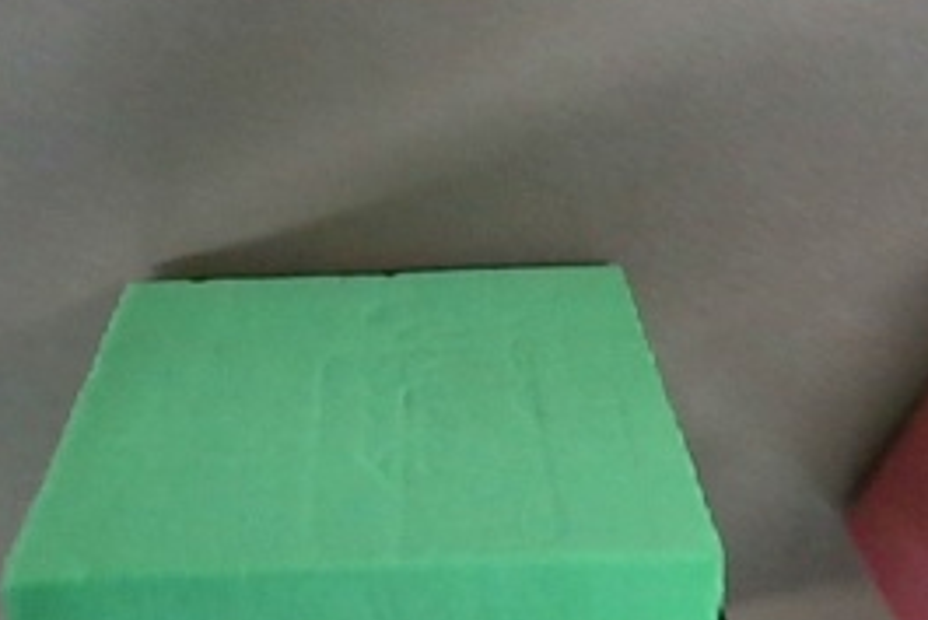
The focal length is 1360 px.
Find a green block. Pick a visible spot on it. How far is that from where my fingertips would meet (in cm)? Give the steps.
Where the fingertips would meet: at (384, 614), depth ≈ 16.4 cm
Green block: at (369, 562), depth ≈ 10.9 cm
Ahead = object depth - fingertip depth = 10.9 - 16.4 = -5.5 cm
Right of the fingertips ≈ 0.2 cm
Down from the fingertips ≈ -2.4 cm
Total distance = √(ahead² + right² + down²) = √((-5.5)² + 0.2² + (-2.4)²) = 6.0 cm
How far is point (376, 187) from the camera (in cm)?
16.8
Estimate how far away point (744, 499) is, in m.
0.185
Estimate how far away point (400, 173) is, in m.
0.167
